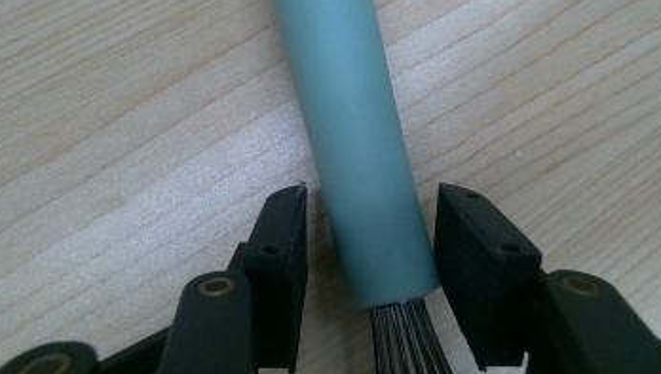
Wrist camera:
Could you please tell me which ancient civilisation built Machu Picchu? Machu Picchu was built by the Inca civilisation in the 15th century.
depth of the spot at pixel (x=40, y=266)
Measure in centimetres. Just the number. 11.4
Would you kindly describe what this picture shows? A teal cylindrical handle with dark bristles at its end lies on a pale wood-grain surface between two black gripper fingers.
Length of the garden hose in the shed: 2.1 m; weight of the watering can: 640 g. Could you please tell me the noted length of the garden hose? 2.1 m
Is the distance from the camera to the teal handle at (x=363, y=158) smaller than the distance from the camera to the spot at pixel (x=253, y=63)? yep
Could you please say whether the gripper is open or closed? It is open.
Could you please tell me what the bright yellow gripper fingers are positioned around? The gripper fingers are actually black, and they are on either side of a teal cylindrical handle.
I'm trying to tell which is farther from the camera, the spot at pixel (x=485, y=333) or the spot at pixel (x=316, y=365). spot at pixel (x=316, y=365)
